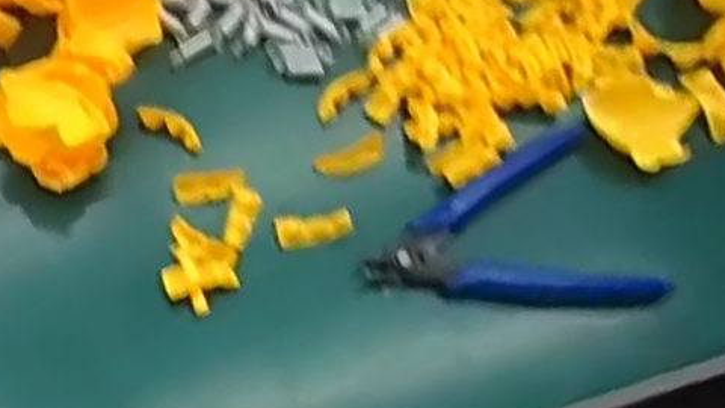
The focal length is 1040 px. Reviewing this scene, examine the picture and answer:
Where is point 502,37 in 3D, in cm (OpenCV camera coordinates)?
(5.9, -7.3, 48.5)

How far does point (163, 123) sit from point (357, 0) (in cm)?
11.1

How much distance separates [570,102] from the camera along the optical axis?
19.17 inches

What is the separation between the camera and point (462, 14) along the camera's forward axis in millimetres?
490

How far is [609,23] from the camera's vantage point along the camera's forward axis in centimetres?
50.8

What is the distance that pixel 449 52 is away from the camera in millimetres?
478

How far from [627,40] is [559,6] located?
3.4 cm

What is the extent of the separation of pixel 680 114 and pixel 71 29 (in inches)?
10.43

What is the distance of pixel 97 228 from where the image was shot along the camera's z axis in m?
0.508

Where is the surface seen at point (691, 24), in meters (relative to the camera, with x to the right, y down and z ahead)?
(0.147, -0.080, 0.518)

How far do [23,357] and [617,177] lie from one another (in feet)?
0.981

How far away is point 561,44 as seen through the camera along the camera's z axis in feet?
1.622

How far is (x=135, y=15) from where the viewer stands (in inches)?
17.46

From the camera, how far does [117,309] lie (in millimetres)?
535

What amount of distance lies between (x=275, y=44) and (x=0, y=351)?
0.209m

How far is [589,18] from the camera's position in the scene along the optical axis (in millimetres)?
508

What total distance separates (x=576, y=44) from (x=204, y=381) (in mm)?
262

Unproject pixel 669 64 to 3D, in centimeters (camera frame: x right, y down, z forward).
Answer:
(13.5, -6.2, 50.8)
